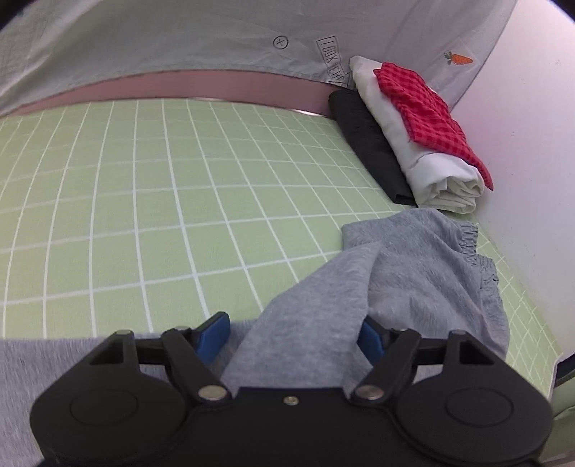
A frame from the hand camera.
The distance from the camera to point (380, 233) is 287 millimetres.
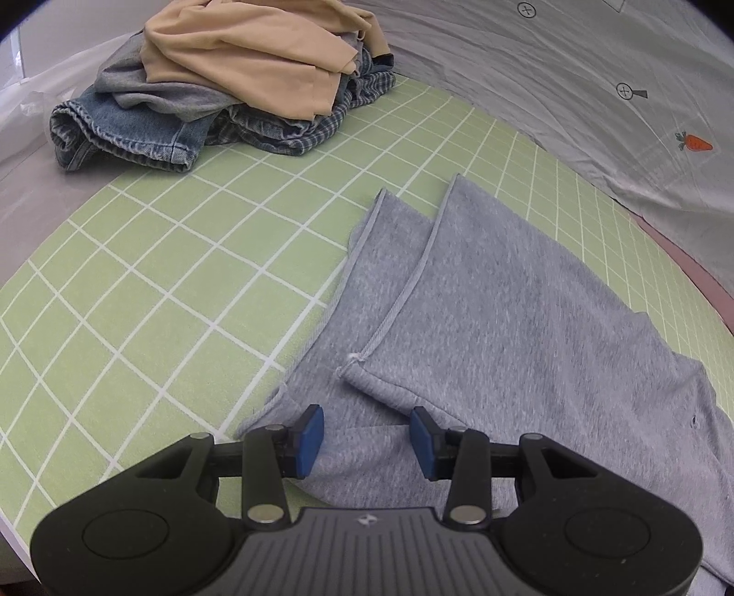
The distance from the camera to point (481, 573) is 44 millimetres.
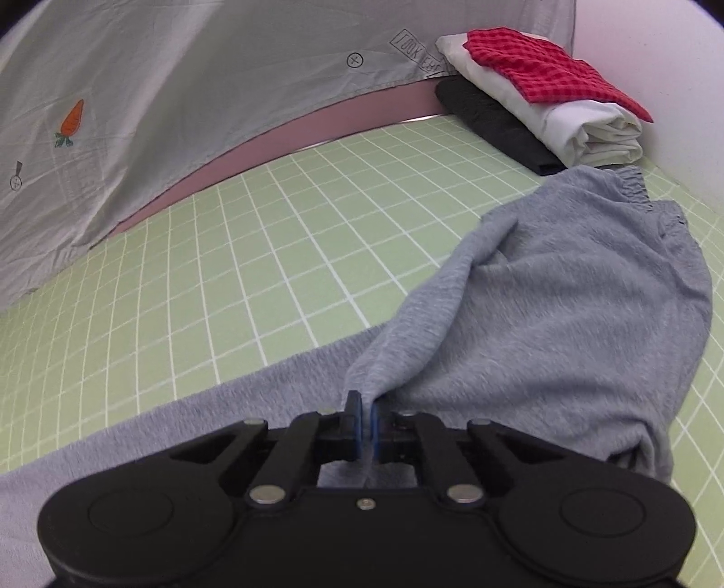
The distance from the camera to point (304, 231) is 333 millimetres.
